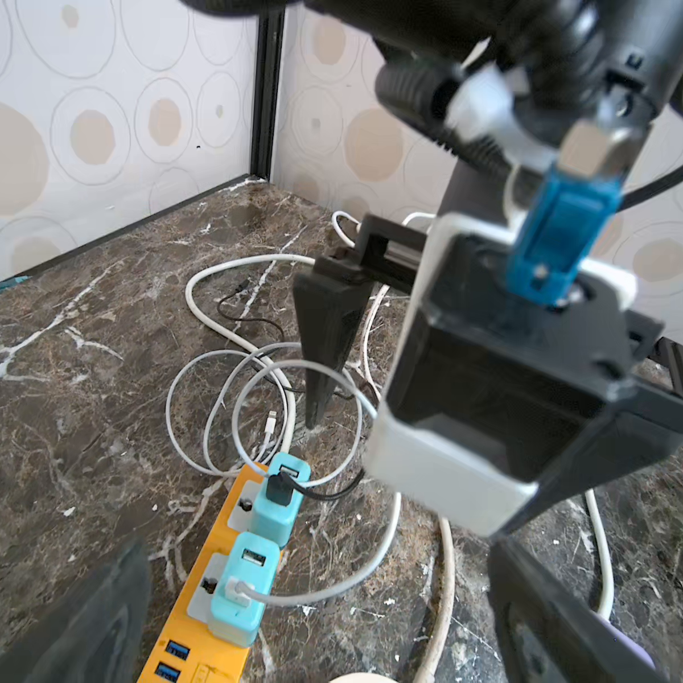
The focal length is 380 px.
From the fingertips, the distance to the teal plug at (276, 506) comes to 5.3 inches.
Along where the gripper points, the separation between its tips and the orange power strip is 2.0 inches.
Aiming the tool tip at the orange power strip without moving forward requires 2.7 inches to the left and 5.8 inches down.
